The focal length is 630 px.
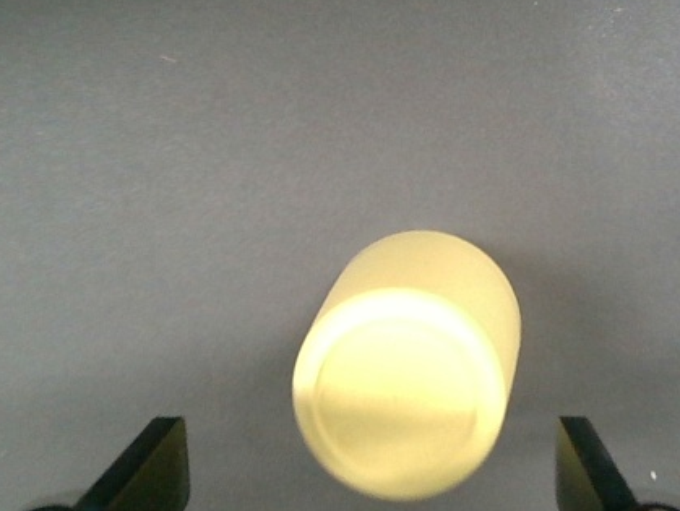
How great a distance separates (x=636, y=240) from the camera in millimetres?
228

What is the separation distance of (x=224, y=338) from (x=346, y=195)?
76 mm

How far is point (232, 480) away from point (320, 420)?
110mm

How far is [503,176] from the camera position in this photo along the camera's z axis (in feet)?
0.77

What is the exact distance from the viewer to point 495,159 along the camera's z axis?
0.23 meters

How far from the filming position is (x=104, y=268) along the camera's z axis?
265 mm

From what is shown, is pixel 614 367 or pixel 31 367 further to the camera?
pixel 31 367

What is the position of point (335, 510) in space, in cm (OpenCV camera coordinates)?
(-0.1, 10.2, 26.0)

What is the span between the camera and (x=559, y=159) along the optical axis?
0.23m

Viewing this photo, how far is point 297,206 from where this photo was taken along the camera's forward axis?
9.81 inches

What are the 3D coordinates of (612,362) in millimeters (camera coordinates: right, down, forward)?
(105, 41, 234)

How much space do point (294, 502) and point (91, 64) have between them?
7.66 inches

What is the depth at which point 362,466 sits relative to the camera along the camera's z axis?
0.17 meters

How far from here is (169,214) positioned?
25.8cm

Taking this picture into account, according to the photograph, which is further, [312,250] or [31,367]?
[31,367]

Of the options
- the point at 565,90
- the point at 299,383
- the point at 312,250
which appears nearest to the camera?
the point at 299,383

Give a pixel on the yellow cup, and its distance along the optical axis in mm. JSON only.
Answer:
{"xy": [404, 386], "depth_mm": 167}

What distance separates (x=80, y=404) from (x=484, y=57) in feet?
0.71
